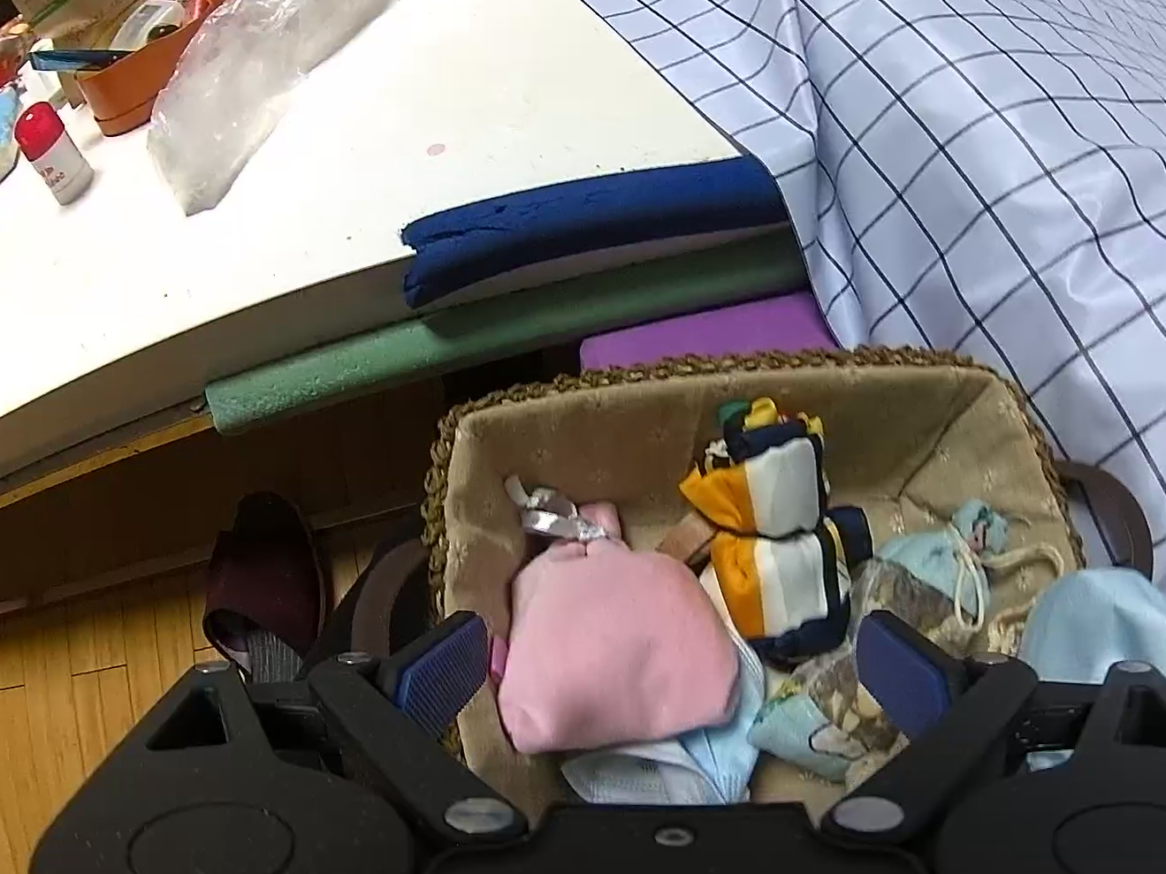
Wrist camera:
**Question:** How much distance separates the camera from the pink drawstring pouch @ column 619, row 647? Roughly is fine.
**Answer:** 21cm

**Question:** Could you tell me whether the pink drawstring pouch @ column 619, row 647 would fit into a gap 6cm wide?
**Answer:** No

